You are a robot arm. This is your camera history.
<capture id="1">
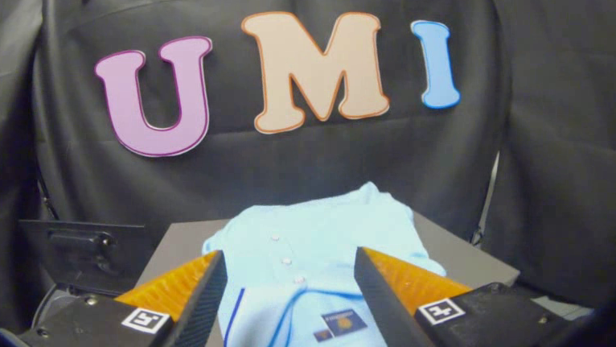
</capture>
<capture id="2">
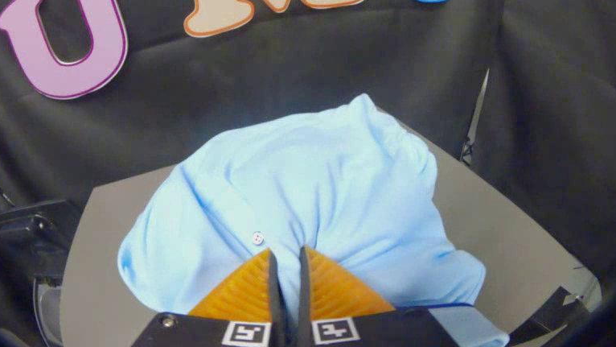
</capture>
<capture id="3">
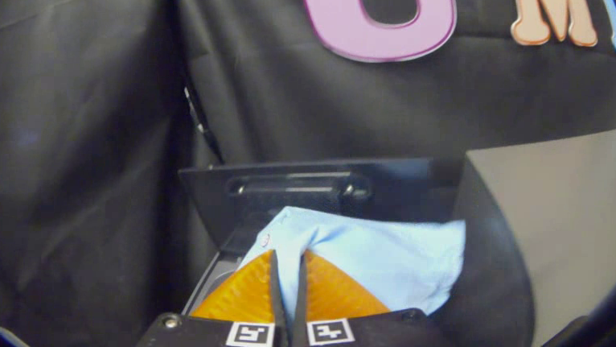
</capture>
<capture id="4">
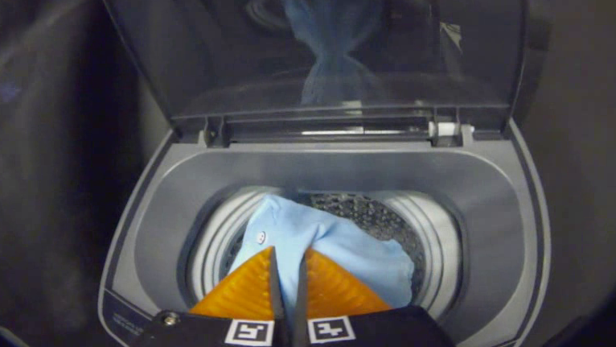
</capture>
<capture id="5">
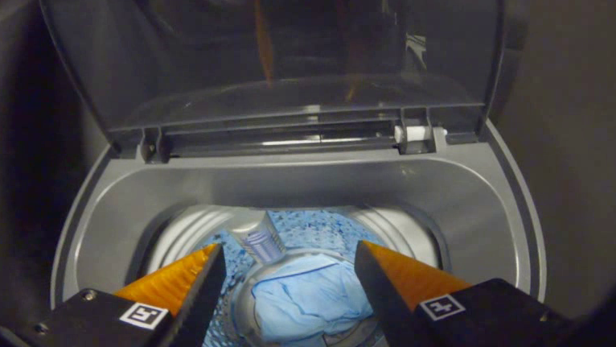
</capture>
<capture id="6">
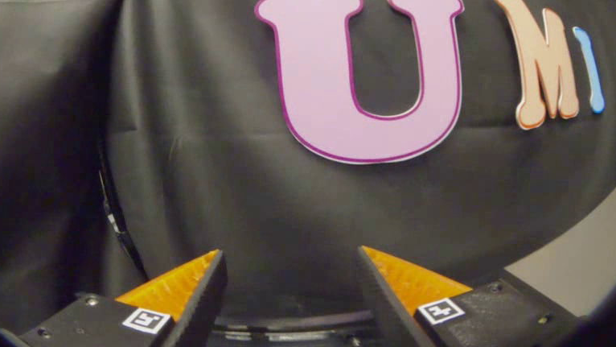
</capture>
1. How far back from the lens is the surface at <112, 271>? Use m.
0.296
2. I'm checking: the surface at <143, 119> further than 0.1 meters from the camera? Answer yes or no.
Yes.
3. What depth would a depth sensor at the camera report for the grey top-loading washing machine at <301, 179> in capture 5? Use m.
0.200
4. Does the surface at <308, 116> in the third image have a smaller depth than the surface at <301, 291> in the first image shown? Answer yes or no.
No.
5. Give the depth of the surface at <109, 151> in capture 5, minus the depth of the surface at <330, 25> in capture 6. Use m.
-0.087
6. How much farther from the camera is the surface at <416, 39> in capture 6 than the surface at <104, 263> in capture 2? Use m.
0.144
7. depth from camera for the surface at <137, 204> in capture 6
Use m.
0.320
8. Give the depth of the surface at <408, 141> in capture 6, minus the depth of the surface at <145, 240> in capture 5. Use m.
0.153
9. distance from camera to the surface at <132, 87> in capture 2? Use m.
0.370
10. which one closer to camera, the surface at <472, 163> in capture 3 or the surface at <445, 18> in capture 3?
surface at <472, 163> in capture 3
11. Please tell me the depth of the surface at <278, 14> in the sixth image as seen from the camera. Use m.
0.309
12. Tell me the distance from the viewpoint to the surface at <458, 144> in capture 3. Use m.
0.507
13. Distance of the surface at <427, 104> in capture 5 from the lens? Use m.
0.198
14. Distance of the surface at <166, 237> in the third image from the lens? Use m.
0.444
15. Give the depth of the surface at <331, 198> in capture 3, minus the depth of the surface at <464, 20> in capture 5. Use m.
0.200
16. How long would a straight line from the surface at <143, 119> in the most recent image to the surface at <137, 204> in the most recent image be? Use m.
0.139
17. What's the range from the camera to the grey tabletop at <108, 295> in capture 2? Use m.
0.144
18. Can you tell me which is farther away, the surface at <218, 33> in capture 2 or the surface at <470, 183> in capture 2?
surface at <218, 33> in capture 2
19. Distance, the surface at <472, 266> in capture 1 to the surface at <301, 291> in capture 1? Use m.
0.169
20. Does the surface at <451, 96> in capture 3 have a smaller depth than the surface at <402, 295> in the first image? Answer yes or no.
No.
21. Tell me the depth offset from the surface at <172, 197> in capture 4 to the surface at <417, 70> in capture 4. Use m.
-0.064
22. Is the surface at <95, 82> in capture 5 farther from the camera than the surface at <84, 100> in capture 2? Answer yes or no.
No.
